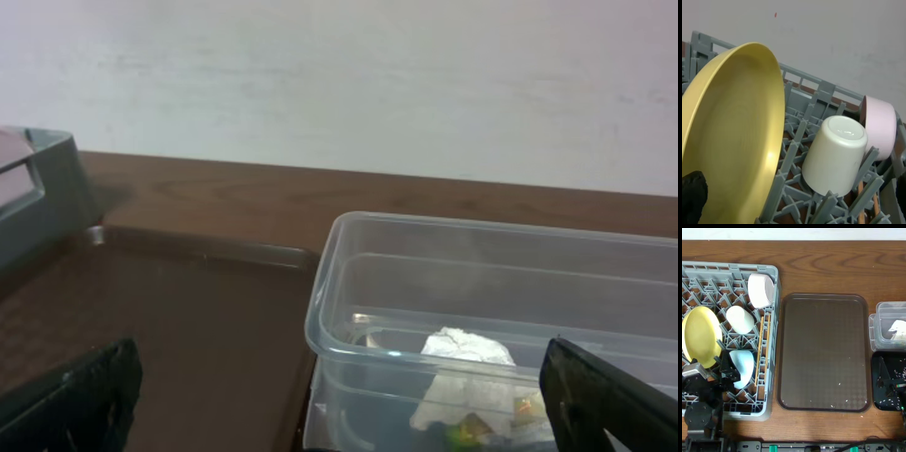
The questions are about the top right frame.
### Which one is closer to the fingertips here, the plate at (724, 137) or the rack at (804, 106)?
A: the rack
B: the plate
B: the plate

